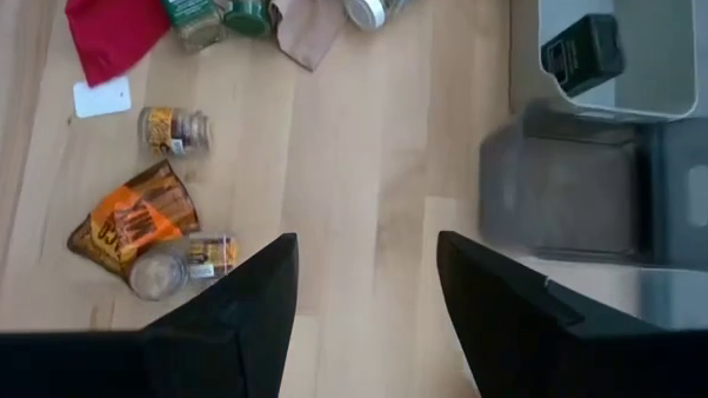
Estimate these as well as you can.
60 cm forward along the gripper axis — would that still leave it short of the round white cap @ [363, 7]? no
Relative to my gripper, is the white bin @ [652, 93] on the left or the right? right
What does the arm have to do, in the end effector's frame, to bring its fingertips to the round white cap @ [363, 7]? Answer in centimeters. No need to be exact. 2 cm to the right / 9 cm up / 31 cm forward
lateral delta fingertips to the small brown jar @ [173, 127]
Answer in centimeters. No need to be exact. 15 cm to the left
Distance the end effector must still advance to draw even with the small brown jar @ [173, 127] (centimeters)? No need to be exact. 23 cm
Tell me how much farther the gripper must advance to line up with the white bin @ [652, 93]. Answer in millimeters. 299 mm
